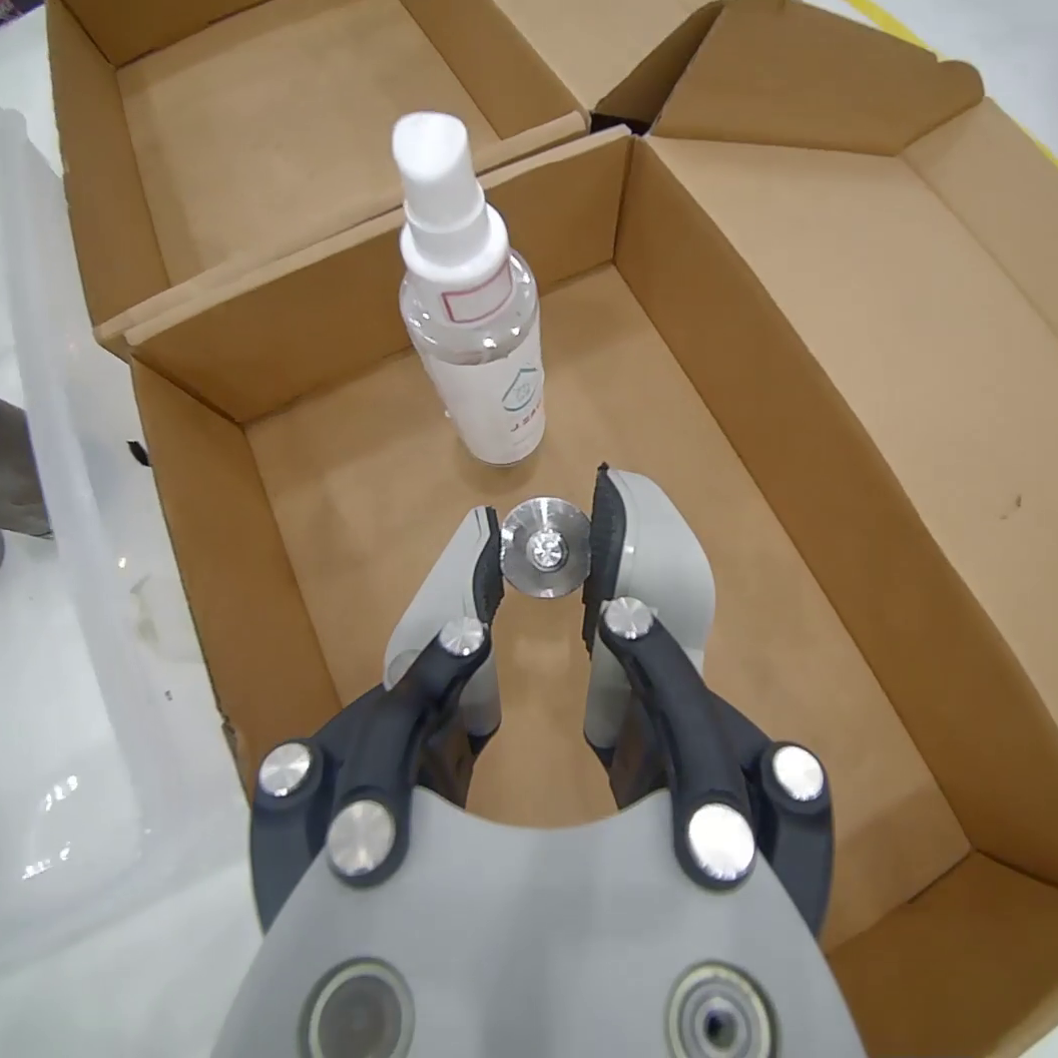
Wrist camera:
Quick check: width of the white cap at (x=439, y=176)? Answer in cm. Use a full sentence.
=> In reality, the white cap at (x=439, y=176) is 1.6 centimeters wide.
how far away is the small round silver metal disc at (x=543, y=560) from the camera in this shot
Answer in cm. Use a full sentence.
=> Looking through the camera, the small round silver metal disc at (x=543, y=560) is about 13.1 centimeters away.
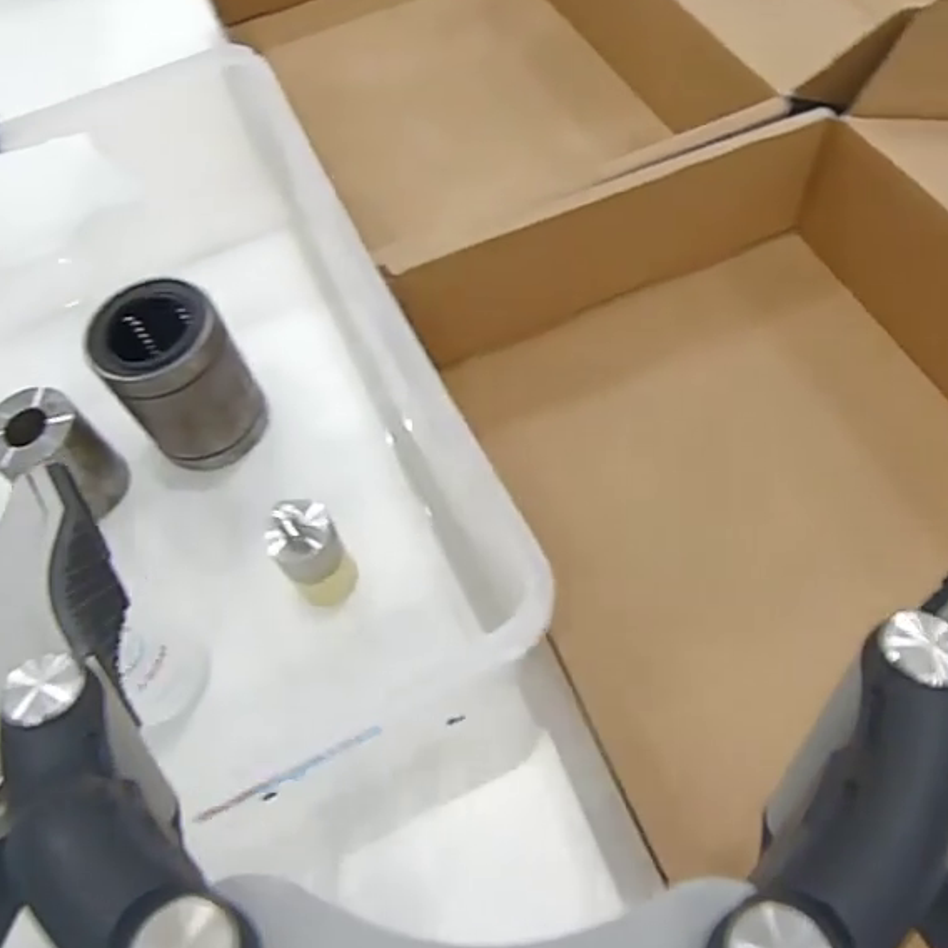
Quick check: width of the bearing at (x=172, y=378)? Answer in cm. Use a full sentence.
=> In reality, the bearing at (x=172, y=378) is 4.9 centimeters wide.
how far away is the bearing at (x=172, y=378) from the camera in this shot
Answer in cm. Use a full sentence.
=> Looking through the camera, the bearing at (x=172, y=378) is about 30.0 centimeters away.
